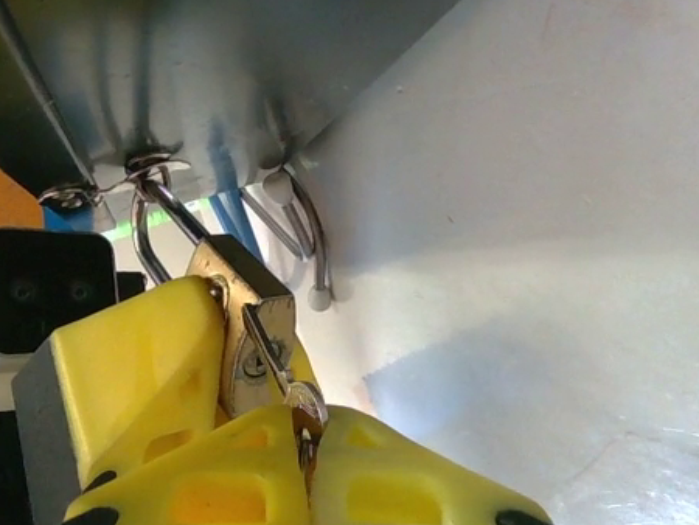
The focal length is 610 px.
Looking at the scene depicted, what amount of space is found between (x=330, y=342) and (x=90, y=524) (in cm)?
27.9

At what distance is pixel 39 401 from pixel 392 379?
0.159m

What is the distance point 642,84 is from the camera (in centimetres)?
9.3

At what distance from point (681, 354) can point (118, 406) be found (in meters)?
0.099

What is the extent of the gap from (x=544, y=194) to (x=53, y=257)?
152mm

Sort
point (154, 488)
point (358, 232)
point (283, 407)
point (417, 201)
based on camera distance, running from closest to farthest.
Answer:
point (154, 488), point (283, 407), point (417, 201), point (358, 232)

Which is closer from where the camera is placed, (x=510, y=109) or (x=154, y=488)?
(x=154, y=488)

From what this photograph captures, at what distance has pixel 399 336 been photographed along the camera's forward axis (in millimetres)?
232

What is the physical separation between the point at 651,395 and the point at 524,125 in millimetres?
56

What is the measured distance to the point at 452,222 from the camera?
16.2 centimetres

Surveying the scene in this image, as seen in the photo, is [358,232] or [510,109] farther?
[358,232]

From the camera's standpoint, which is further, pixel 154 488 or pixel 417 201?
pixel 417 201

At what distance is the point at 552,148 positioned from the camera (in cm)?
11.6

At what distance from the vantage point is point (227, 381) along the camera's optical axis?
116mm

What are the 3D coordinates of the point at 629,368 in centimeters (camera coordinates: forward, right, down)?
(12.2, 5.3, 2.0)

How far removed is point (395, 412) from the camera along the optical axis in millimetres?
274

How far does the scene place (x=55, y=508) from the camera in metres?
0.117

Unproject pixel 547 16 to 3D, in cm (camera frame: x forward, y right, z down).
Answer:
(10.4, 3.4, -4.2)

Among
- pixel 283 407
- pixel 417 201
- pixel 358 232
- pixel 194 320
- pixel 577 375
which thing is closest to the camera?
pixel 283 407

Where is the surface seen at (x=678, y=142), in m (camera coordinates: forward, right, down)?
(0.092, 0.048, -0.018)

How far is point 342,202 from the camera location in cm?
23.4

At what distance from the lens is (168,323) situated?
116mm

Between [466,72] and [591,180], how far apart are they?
3.7cm
